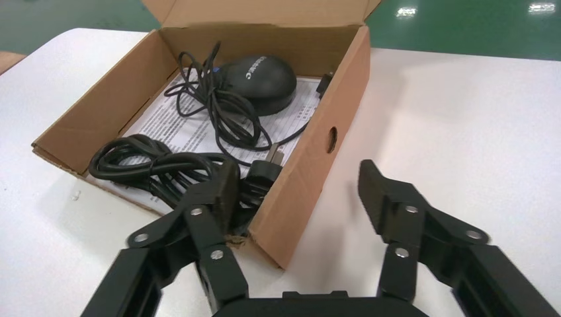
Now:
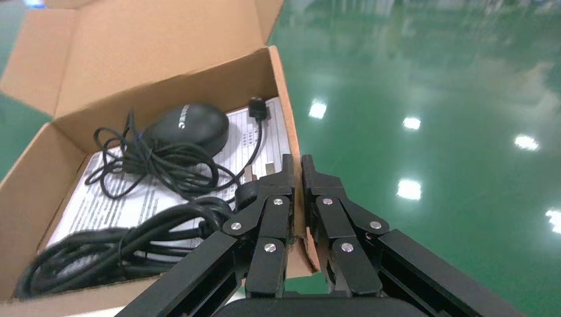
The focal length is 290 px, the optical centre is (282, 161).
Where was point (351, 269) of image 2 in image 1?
on the gripper
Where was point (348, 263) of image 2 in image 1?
on the gripper
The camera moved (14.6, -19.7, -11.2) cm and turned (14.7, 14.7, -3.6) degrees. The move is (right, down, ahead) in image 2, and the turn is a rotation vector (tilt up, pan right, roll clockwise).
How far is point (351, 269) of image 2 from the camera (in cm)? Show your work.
Match in image 1: it moves with the camera, so can't triangulate
Depth: about 8.1 cm
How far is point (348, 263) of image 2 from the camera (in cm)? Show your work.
Match in image 1: it moves with the camera, so can't triangulate
Depth: about 8.3 cm
